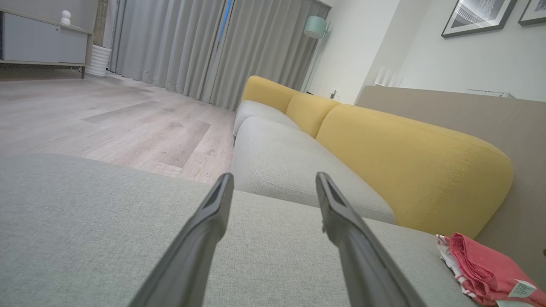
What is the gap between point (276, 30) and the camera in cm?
320.1

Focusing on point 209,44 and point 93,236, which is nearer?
point 93,236

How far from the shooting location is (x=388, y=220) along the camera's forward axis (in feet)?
2.326

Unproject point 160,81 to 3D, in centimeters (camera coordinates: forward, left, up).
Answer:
(321.5, 175.2, 127.8)

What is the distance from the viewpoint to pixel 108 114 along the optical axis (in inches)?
59.22

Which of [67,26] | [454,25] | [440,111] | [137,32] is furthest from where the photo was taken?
[137,32]

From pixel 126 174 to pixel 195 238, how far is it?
1.171ft

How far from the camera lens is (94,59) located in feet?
7.666

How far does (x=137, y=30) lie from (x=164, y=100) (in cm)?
136.7

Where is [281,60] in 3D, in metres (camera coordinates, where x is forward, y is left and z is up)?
(3.369, -0.138, 1.661)

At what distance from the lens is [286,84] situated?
3.503 m

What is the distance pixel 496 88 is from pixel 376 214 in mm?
1097

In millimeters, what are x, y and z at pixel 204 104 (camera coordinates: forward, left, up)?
(3130, 1027, 877)

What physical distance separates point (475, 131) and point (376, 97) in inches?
32.21

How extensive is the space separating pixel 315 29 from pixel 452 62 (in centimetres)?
193.6

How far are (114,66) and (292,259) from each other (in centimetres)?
397.3

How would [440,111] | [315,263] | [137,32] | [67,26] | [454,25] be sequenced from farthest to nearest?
[137,32] > [67,26] > [454,25] > [440,111] > [315,263]

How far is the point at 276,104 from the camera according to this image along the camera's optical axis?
272.6cm

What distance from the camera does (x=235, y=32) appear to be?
3.132 meters

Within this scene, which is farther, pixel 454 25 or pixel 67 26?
pixel 67 26

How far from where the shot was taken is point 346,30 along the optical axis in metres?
2.420

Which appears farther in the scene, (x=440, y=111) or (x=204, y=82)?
(x=204, y=82)

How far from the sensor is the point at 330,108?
1.667m
